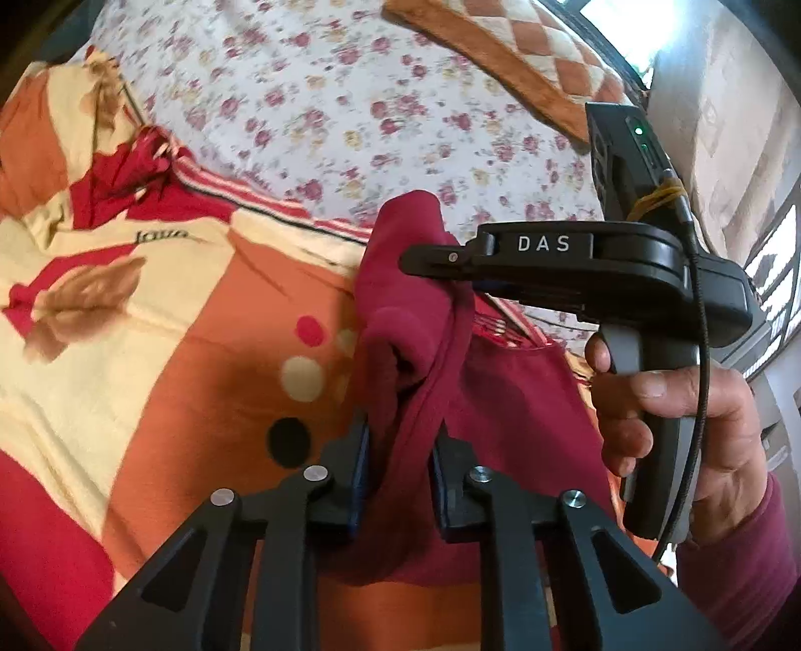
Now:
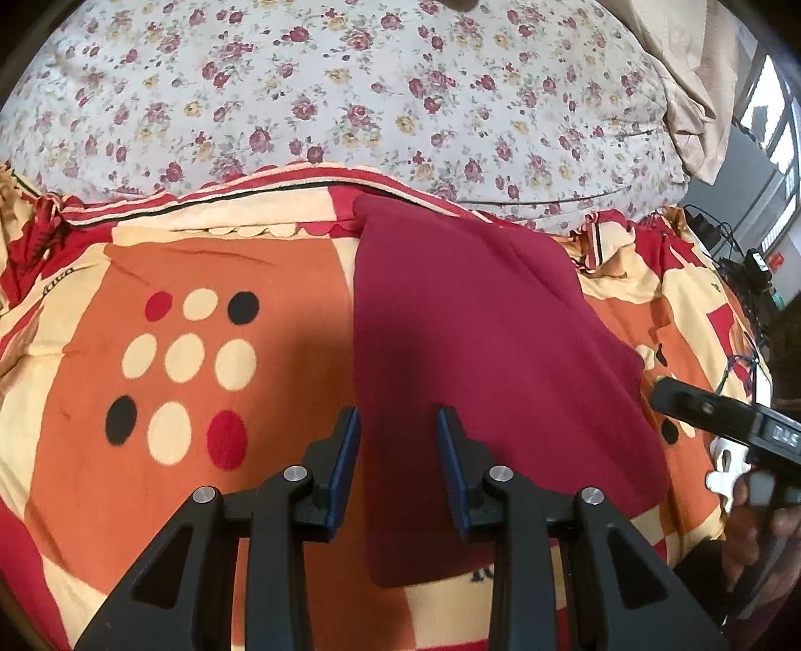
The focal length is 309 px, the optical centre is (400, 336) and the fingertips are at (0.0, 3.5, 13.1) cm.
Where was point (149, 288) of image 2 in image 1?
[292, 305]
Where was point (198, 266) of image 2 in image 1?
[343, 304]
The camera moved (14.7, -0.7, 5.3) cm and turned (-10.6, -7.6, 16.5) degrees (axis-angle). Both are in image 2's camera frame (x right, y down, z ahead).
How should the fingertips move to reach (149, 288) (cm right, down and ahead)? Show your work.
Same point in image 1: (292, 305)
Lens distortion: too large to triangulate
Estimated depth ≈ 19.3 cm
Right of the camera ≈ -21.1 cm
Down from the camera ≈ -4.0 cm
Offset = (right, down, depth) - fingertips = (-21.1, -4.0, 19.3) - (0.0, 3.5, 13.1) = (-21.1, -7.5, 6.2) cm
Between the fingers? no
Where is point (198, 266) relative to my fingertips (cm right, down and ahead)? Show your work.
Same point in image 1: (343, 304)
Lens distortion: too large to triangulate
Estimated depth ≈ 22.3 cm
Right of the camera ≈ -17.7 cm
Down from the camera ≈ -6.1 cm
Offset = (right, down, depth) - fingertips = (-17.7, -6.1, 22.3) - (0.0, 3.5, 13.1) = (-17.7, -9.6, 9.2) cm
Between the fingers? no
